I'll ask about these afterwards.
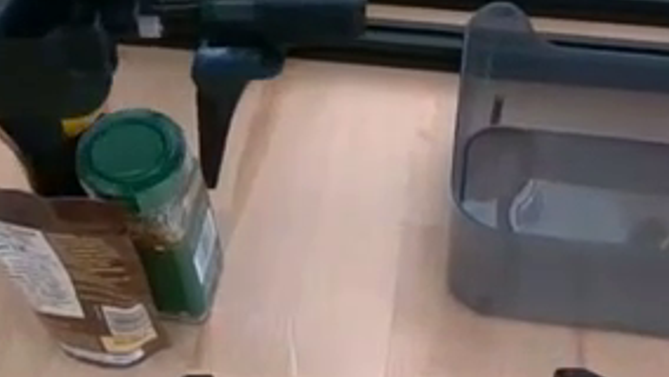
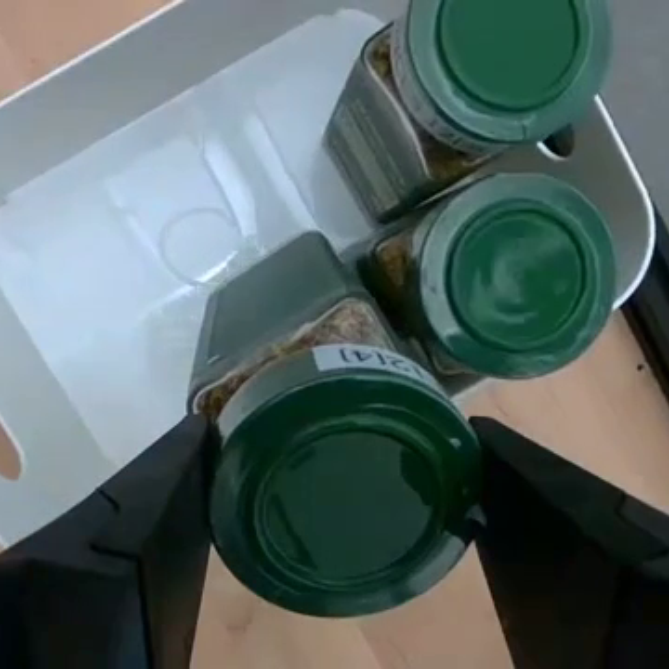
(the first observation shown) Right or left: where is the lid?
left
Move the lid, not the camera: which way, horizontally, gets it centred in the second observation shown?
left
